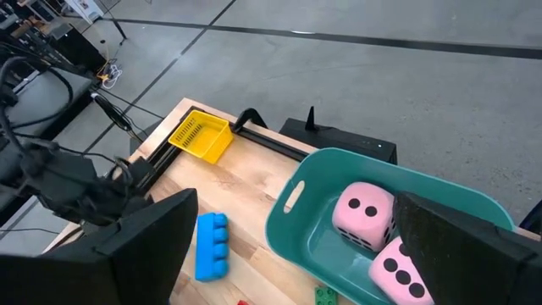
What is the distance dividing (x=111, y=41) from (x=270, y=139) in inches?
178.62

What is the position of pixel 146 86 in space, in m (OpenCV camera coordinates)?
(-1.346, -0.723, 2.967)

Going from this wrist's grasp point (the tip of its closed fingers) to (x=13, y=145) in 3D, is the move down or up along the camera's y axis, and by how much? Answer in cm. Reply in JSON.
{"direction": "up", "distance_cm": 3.0}

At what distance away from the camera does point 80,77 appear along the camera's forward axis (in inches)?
40.23

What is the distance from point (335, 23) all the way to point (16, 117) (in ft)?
7.35

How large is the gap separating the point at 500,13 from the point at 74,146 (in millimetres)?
3612

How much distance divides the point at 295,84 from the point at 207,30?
1734mm

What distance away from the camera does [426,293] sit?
1.060 ft

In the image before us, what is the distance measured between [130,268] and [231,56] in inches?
110.81

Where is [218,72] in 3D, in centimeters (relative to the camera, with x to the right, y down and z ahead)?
(-49.5, -77.0, 260.7)

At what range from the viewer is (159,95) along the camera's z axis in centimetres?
278.0

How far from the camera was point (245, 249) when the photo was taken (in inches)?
21.04

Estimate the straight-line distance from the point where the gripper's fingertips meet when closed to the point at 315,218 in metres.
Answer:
0.41

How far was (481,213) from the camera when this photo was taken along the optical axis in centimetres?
34.0

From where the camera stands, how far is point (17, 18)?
11.108 ft

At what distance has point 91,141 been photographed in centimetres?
260.9

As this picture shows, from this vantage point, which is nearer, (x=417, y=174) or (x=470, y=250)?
(x=470, y=250)

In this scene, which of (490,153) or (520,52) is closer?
(490,153)

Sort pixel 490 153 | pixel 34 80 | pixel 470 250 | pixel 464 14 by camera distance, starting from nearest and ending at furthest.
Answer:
pixel 470 250, pixel 34 80, pixel 490 153, pixel 464 14

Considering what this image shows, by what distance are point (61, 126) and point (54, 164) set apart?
777 mm

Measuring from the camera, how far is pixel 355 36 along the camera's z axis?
215.9cm

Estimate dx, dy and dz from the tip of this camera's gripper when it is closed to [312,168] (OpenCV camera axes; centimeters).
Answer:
(5.9, 0.6, 34.9)

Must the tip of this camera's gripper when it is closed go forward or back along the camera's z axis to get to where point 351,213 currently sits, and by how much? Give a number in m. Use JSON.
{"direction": "forward", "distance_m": 0.303}

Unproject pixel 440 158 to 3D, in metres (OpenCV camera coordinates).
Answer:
(0.857, 0.022, 1.379)

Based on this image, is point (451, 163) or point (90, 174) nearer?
point (90, 174)

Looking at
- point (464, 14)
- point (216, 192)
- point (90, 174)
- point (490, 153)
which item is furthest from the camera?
point (464, 14)

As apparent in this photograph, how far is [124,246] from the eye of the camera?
63 mm
